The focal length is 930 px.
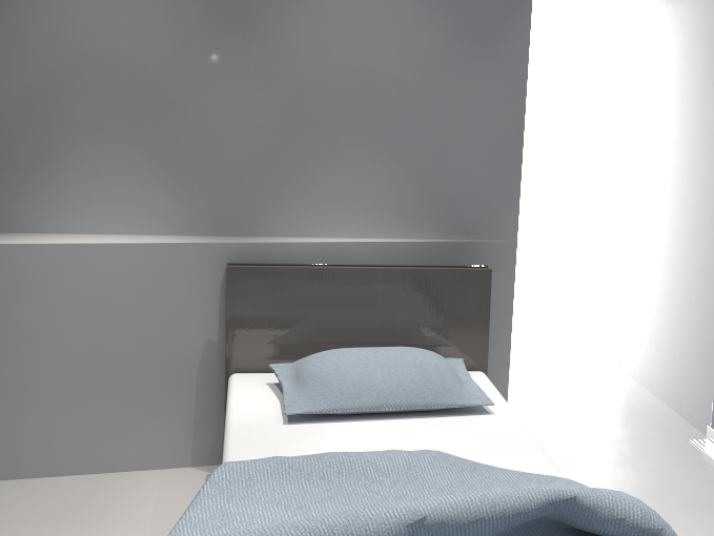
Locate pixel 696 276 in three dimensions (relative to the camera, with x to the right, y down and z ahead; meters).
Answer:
(1.59, 0.04, 4.30)

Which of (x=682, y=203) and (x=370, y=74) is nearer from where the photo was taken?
(x=370, y=74)

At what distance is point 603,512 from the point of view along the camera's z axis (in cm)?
219

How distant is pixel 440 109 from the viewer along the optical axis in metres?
3.73

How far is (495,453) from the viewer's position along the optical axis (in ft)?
9.42

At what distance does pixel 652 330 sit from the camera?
478 centimetres

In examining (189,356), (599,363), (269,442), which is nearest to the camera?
(269,442)

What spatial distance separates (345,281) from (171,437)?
3.01 feet

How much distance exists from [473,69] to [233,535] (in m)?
2.24

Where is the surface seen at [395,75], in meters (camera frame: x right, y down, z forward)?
(0.16, -0.77, 3.69)

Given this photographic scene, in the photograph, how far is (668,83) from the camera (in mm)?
4589

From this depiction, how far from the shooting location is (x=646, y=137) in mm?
4853

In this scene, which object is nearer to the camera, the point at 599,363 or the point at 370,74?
the point at 370,74

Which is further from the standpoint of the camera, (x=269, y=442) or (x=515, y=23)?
(x=515, y=23)

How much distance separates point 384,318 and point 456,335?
30cm

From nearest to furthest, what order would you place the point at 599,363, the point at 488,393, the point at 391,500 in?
the point at 391,500, the point at 488,393, the point at 599,363

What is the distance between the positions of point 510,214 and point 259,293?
1.09m

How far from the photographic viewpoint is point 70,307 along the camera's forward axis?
11.6ft

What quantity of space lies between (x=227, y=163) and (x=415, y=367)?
1124mm

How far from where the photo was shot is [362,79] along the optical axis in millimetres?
3674

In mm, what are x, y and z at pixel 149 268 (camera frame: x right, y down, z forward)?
(-778, 0, 3562)

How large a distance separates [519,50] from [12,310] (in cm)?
219

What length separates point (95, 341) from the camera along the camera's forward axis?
3573 millimetres
